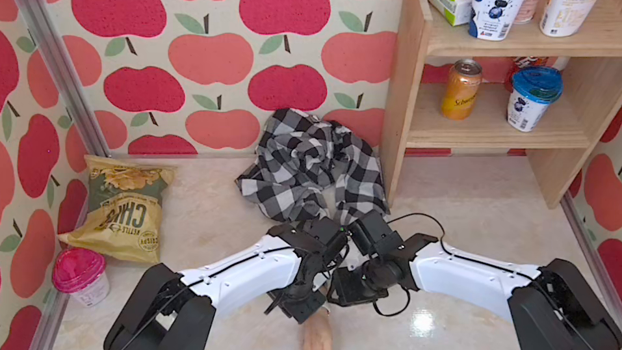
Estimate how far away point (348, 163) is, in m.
1.13
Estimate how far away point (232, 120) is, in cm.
118.4
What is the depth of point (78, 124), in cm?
115.8
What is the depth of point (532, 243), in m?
1.07
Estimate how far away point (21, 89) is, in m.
0.93
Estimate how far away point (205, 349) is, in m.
0.53
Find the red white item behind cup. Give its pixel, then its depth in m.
(559, 62), 1.065 m
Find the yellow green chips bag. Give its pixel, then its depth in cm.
(124, 198), 104.1 cm
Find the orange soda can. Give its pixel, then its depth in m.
(463, 80), 0.933 m
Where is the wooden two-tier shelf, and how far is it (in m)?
(617, 31), 0.829 m
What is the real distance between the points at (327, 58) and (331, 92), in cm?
9.0
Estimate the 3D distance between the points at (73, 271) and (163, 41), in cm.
50.8
